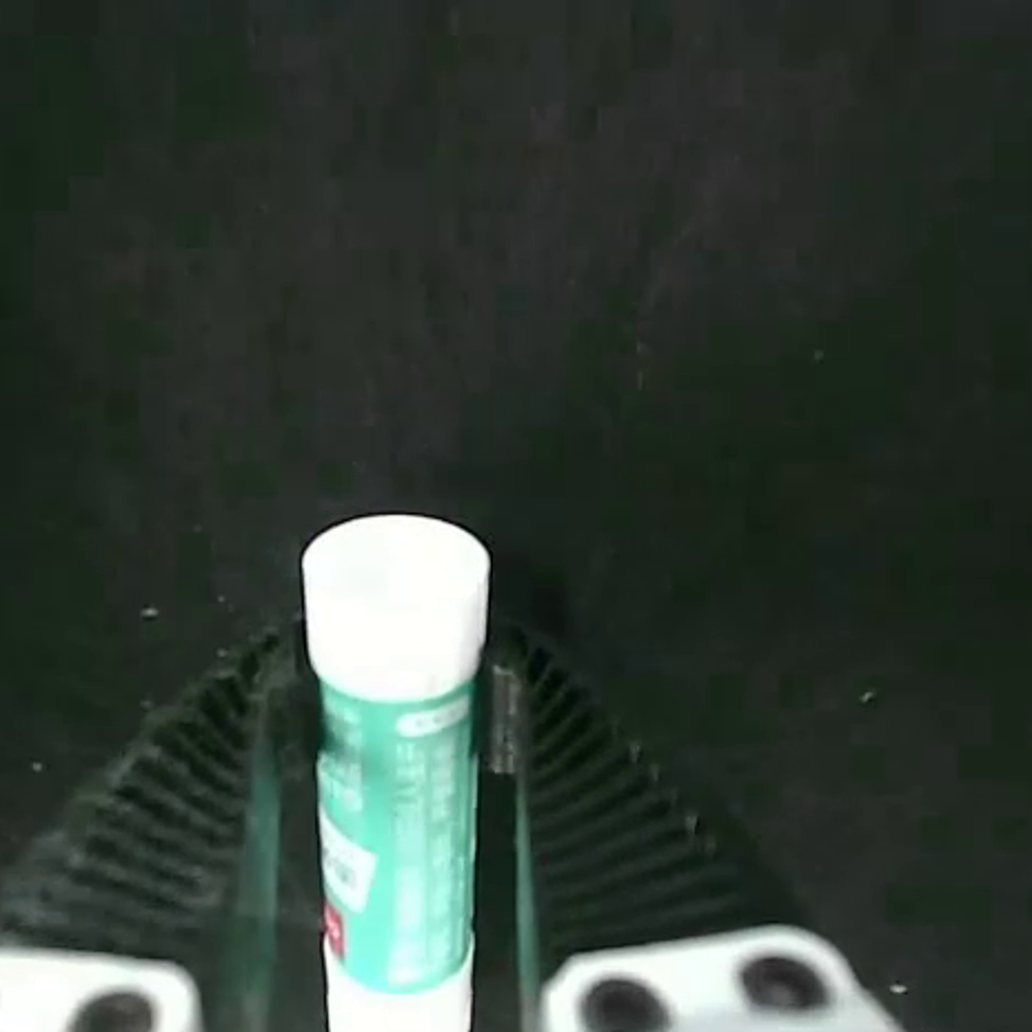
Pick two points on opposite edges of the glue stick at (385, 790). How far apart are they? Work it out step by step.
Actual span ≈ 2.0 cm
Endpoints: (318, 790), (476, 790)
Apparent span = 476 − 318 = 158 px
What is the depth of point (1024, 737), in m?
0.135
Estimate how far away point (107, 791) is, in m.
0.099
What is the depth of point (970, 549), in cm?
12.7
